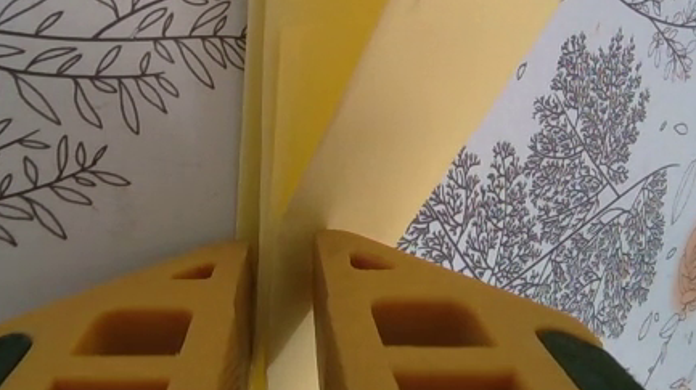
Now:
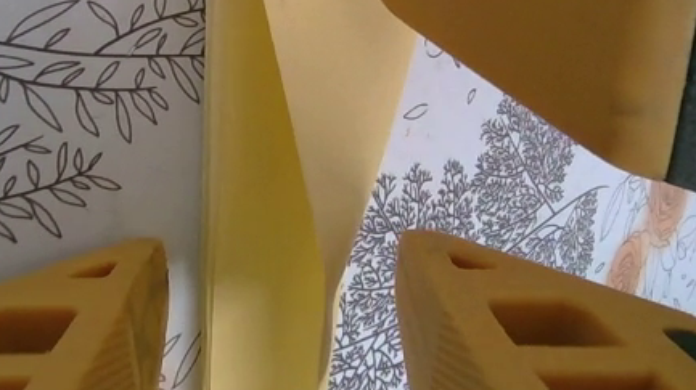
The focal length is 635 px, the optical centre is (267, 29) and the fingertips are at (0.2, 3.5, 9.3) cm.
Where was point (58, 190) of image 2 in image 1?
[60, 187]
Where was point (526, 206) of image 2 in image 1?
[587, 189]
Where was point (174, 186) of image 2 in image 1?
[190, 180]
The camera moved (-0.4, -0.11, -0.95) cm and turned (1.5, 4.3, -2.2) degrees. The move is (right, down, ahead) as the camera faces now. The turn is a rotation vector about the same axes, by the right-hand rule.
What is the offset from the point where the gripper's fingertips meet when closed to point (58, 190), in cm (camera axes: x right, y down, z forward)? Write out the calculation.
Same point in image 1: (60, 187)
Lens distortion: small
With the camera's turn undone = (60, 187) rotated by (-1.5, -4.3, 2.2) degrees = (-2, 200)
Disparity in x = -2 - 58 = -60 px
Pixels from centre = -2 - 267 = -269 px
Depth = (focal length · move right - pixels from centre · move ahead) / disparity = (635 · (-0.4) - (-269) · (-0.95)) / (-60) = (-254 - 255.55) / (-60) = -509.55 / (-60) = 8.5 cm
Right of the camera = (x - centre x) · depth / focal length = (58 - 267) · 8.5 / 635 = -2.8 cm
Down from the camera = (y - centre y) · depth / focal length = (190 - 29) · 8.5 / 635 = 2.2 cm
From the fingertips = (right, down, depth) - fingertips = (-2.8, 2.2, 8.5) - (0.2, 3.5, 9.3) = (-3.0, -1.3, -0.8) cm
Between the fingers? maybe
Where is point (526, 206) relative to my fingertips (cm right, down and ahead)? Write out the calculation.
Same point in image 1: (587, 189)
Lens distortion: small
With the camera's turn undone = (587, 189) rotated by (-1.5, -4.3, 2.2) degrees = (525, 212)
Disparity in y = 212 - 206 = 6 px, too small to triangulate
Depth by eye ≈ 16.4 cm
Right of the camera = (x - centre x) · depth / focal length = (526 - 267) · 16.4 / 635 = 6.7 cm
Down from the camera = (y - centre y) · depth / focal length = (206 - 29) · 16.4 / 635 = 4.6 cm
From the fingertips = (right, down, depth) - fingertips = (6.7, 4.6, 16.4) - (0.2, 3.5, 9.3) = (6.5, 1.1, 7.1) cm
Between the fingers? no
